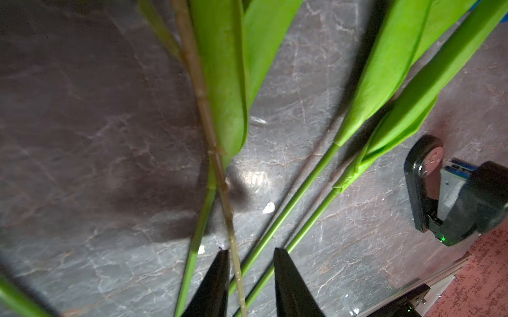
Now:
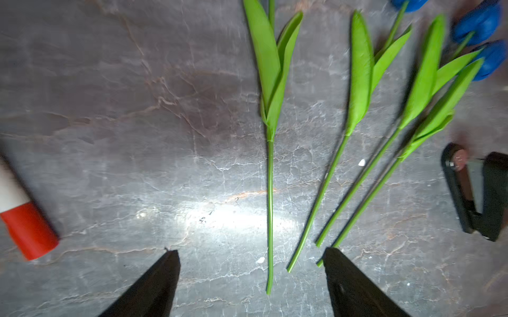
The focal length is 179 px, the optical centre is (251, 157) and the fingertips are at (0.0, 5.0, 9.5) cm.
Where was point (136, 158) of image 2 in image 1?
out of view
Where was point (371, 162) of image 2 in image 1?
[289, 201]
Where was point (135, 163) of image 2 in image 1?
out of view
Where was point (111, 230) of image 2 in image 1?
out of view
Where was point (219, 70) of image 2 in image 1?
out of view
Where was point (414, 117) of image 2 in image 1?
[369, 116]
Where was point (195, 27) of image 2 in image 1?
out of view
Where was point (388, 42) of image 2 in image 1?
out of view
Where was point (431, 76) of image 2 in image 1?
[417, 20]
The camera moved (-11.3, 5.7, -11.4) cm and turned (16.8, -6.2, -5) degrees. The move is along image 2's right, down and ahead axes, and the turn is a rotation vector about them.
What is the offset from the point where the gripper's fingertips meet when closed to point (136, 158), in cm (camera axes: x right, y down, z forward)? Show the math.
In image 1: out of view, so can't triangulate
Depth by eye ≈ 15.1 cm
Right of the camera = (x - centre x) * depth / focal length = (136 - 251) * 15.1 / 179 = -9.7 cm
Down from the camera = (y - centre y) * depth / focal length = (158 - 157) * 15.1 / 179 = 0.1 cm
From the fingertips = (right, down, depth) - fingertips = (-9.7, 0.1, 15.1) - (0.0, 5.0, 9.5) = (-9.7, -4.9, 5.6) cm
Between the fingers? no
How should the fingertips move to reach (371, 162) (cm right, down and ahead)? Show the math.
In image 1: (289, 201)
Lens distortion: small
Without the rotation = (289, 201) rotated by (-16.8, 6.2, 5) degrees = (309, 270)
Parallax in y = 270 - 162 = 108 px
Pixels from centre = 270 - 157 = 113 px
Depth = (focal length * move down - pixels from centre * move ahead) / parallax = (179 * 5.7 - 113 * (-11.4)) / 108 = (1020.3 - (-1288.2)) / 108 = 2308.5 / 108 = 21.4 cm
Right of the camera = (x - centre x) * depth / focal length = (371 - 251) * 21.4 / 179 = 14.3 cm
Down from the camera = (y - centre y) * depth / focal length = (162 - 157) * 21.4 / 179 = 0.6 cm
From the fingertips = (right, down, depth) - fingertips = (14.3, 0.6, 21.4) - (0.0, 5.0, 9.5) = (14.3, -4.4, 11.9) cm
Between the fingers? no
